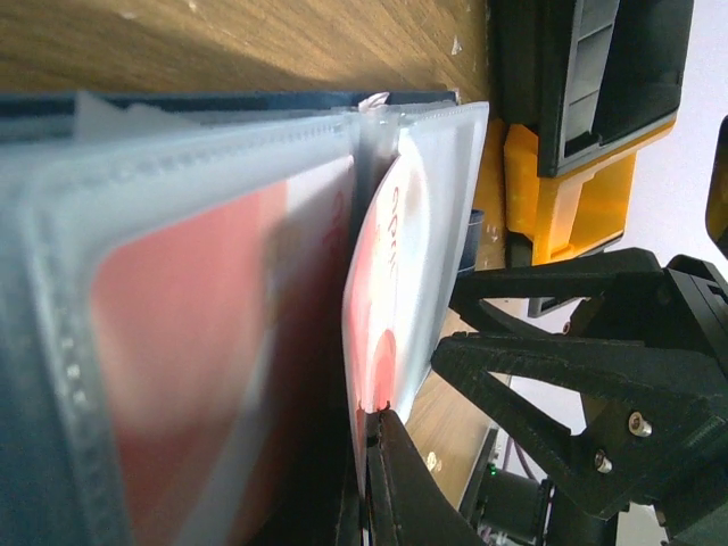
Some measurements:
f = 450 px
[INFO] more distant of point (x=647, y=300) / point (x=469, y=115): point (x=647, y=300)
[INFO] further back: point (x=592, y=99) or point (x=634, y=55): point (x=634, y=55)
[INFO] point (x=564, y=187) distance to camera (meters): 0.229
[INFO] depth of point (x=495, y=133) (meters): 0.228
[INFO] point (x=433, y=394) depth (from camera) (meters): 0.212
[INFO] point (x=469, y=115) / point (x=433, y=394) distance (meters): 0.138
